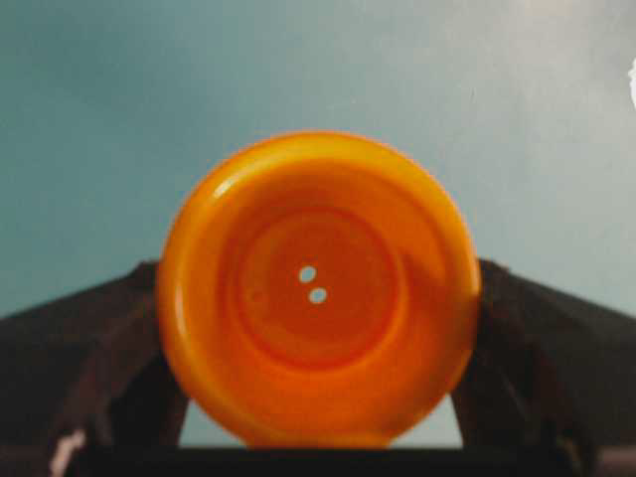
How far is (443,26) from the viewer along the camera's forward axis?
34.2 centimetres

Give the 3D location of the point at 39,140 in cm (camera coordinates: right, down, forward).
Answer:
(-13.7, -4.8, 32.2)

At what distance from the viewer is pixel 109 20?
327mm

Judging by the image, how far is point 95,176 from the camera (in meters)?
0.324

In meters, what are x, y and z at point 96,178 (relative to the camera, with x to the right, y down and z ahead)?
(-0.108, -0.029, 0.324)

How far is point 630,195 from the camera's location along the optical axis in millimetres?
350

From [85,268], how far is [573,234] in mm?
261

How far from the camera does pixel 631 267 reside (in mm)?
349

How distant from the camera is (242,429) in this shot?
119mm

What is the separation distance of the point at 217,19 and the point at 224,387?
258 millimetres

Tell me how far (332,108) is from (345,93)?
0.035 feet

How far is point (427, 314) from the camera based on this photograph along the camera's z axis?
132mm

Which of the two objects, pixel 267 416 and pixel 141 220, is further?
pixel 141 220

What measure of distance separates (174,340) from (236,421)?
1.9 cm

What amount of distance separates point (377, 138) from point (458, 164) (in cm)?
4.7

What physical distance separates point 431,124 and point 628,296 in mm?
145

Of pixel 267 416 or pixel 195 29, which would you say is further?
pixel 195 29

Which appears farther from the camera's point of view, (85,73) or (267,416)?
(85,73)

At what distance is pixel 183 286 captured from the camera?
0.384 feet

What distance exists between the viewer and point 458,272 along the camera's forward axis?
0.409ft

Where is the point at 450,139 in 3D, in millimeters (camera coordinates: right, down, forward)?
(78, -51, 341)
